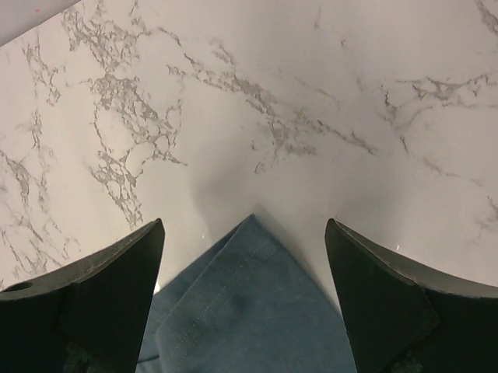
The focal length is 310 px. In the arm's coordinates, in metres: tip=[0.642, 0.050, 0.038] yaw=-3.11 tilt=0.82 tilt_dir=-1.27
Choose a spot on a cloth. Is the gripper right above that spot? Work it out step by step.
Cloth: at (244, 311)
Going straight down, the gripper lands at: (252, 223)
Offset right in the image ~ -0.006 m
Offset up in the image ~ -0.052 m
Image right, in the arm's axes = (cos(yaw), sin(yaw)) = (cos(-3.11), sin(-3.11)) = (-1.000, -0.032)
Image up, in the arm's axes = (-sin(yaw), cos(yaw)) = (0.032, -1.000)
Move = offset right * image right + offset up * image up = -0.006 * (-1.000, -0.032) + (-0.052) * (0.032, -1.000) = (0.004, 0.052) m
Target = tip + move = (0.642, 0.050) + (0.004, 0.052) = (0.646, 0.102) m
Length of the move = sqrt(0.004**2 + 0.052**2) = 0.052 m
Lined up (within 0.02 m)? 0.052 >= 0.02, so no
